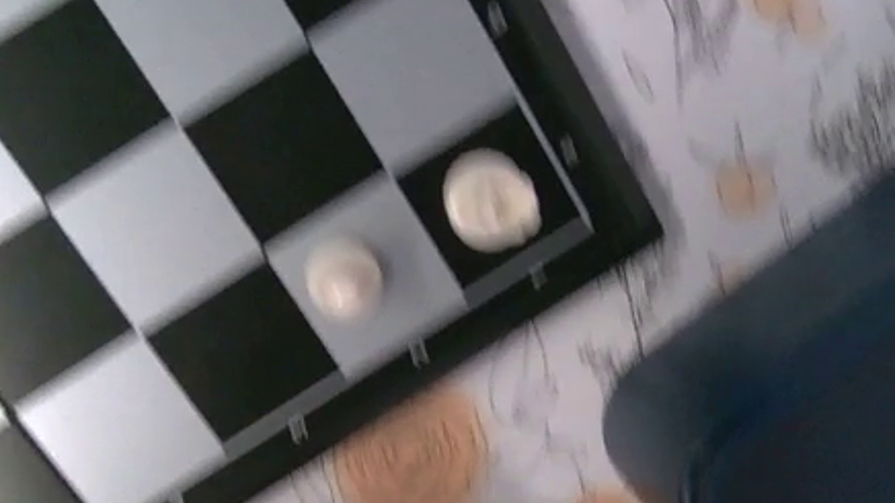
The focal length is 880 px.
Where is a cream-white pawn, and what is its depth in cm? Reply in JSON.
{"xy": [487, 194], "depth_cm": 18.8}
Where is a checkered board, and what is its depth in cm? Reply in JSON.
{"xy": [3, 97], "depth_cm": 17.4}
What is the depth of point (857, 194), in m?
0.221
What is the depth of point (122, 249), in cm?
18.3
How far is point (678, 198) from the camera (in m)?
0.216
